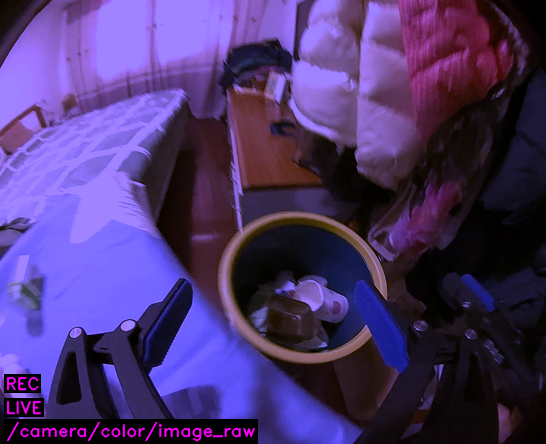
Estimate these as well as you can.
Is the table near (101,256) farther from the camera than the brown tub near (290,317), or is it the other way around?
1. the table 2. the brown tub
2
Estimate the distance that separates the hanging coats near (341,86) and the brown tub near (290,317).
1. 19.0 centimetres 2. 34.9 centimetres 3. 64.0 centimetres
2
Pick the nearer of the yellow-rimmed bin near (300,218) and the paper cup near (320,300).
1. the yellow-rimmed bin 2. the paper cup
2
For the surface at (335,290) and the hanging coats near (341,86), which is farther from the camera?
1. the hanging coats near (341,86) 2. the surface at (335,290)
2
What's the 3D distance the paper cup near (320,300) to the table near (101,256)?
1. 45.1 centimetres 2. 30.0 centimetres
2
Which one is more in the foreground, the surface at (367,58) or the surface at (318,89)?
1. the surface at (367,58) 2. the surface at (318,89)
1
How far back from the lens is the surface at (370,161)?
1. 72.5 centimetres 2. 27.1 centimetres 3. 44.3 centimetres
2
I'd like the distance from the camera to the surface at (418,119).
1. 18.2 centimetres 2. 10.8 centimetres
1
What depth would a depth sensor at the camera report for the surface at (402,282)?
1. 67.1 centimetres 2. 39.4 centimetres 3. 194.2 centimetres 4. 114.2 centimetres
2
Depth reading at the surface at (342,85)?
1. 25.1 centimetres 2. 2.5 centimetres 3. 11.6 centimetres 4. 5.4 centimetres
1
